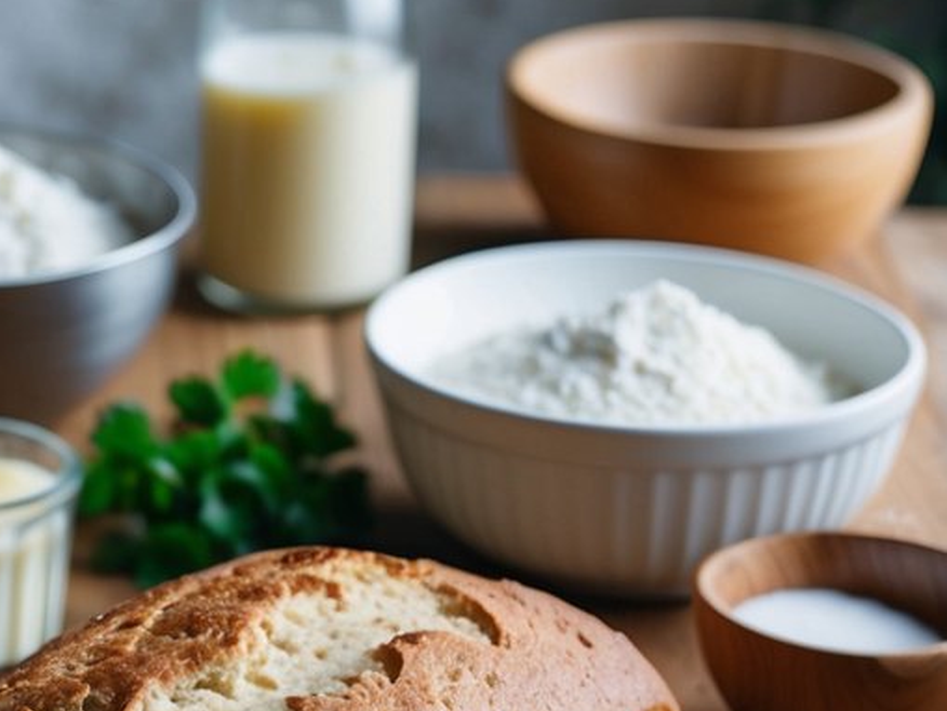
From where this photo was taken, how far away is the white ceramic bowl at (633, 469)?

That's 1.22 m.

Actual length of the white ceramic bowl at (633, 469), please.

My estimate is 0.17 m.

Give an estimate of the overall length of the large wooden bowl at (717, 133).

Looks like 0.16 m.

